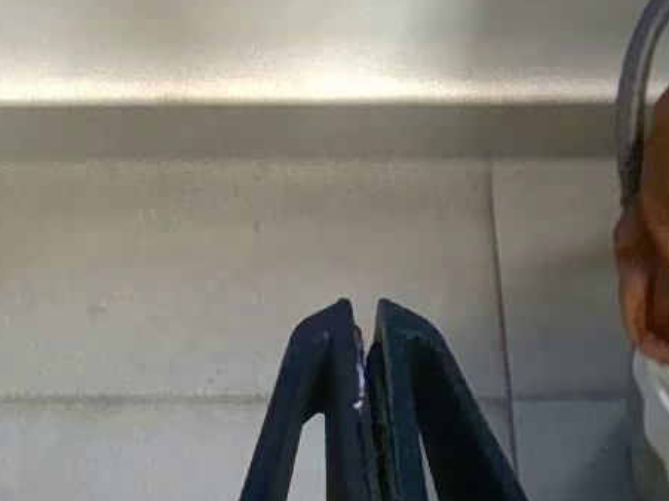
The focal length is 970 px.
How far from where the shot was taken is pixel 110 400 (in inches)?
30.16

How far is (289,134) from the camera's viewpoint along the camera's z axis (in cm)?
86.9

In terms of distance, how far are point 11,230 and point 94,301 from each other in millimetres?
108

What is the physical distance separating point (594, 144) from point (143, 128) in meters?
0.399

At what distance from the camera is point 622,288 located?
451mm

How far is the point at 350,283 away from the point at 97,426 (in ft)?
0.802

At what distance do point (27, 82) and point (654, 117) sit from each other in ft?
1.823

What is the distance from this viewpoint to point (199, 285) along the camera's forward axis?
827 millimetres

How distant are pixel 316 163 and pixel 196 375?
9.29 inches

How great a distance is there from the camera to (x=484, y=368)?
79.4 cm

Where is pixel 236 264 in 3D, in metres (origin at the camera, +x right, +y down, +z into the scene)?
(-0.089, 0.013, 0.840)

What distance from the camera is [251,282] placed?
0.831 meters

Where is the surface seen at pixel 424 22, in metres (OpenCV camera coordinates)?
(0.066, -0.174, 0.783)

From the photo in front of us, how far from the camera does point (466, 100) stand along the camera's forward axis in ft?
2.761

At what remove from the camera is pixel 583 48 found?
2.664 ft

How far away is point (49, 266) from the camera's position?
83.2cm

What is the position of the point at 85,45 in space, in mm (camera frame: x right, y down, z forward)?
(-206, -165, 797)

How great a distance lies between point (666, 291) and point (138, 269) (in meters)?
0.512
